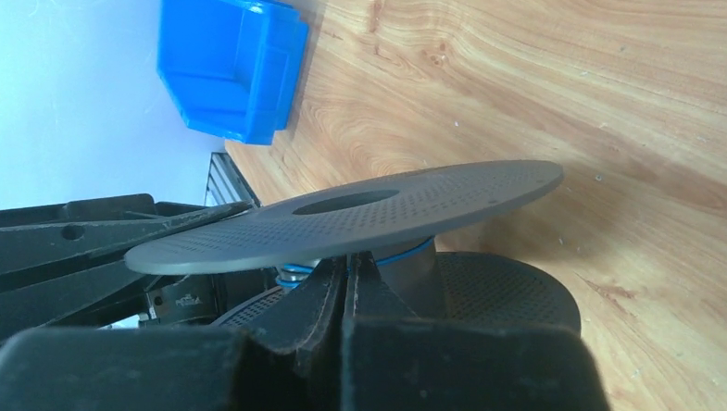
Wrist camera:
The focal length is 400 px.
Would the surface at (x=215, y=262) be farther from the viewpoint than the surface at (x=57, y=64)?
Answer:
No
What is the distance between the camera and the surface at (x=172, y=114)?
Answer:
25.7 inches
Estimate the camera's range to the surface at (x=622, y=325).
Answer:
7.9 inches
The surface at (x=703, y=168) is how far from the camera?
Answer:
6.8 inches
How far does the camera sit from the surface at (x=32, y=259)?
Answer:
7.1 inches
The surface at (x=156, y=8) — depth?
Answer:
21.9 inches
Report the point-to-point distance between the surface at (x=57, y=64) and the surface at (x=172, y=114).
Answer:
6.3 inches
